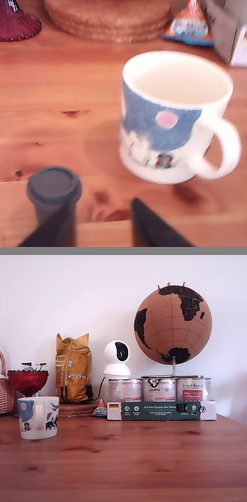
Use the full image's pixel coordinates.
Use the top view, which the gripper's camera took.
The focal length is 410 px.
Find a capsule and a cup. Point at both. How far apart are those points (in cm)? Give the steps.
Capsule: pixel (53, 187), depth ≈ 26.4 cm
Cup: pixel (173, 119), depth ≈ 28.9 cm
Gap in the image plane ≈ 9.4 cm
Depth gap = 28.9 − 26.4 = 2.5 cm
Distance = √(gap in the image plane² + depth gap²) = √(9.4² + 2.5²) = 9.7 cm
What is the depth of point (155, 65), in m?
0.34
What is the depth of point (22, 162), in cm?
34.1
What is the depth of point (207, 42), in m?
0.54
